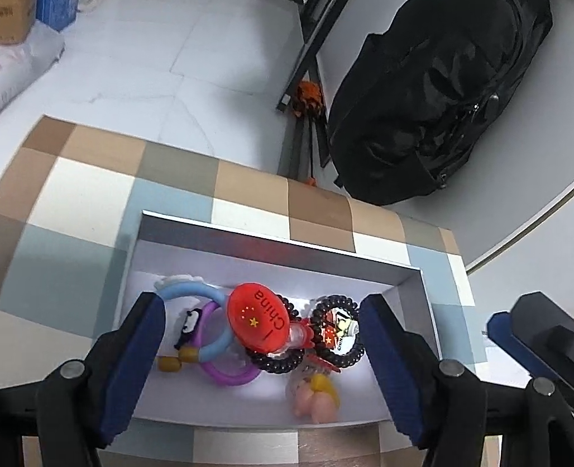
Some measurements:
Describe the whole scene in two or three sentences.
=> An open, pale rectangular box holding a jumble of small colourful items, including rings and a red round piece, sits on a surface with a checkered pattern in brown, white and blue-grey. Dark gripper fingers reach in from the bottom of the view. Behind the surface are a pale floor and a bulky black item that looks like a bag or cover.
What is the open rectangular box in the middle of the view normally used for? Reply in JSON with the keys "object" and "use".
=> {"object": "open rectangular box", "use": "storing and keeping small items together"}
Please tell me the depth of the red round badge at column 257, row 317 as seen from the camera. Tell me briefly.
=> Approximately 187 mm.
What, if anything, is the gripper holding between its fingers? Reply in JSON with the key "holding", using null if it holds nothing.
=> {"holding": null}
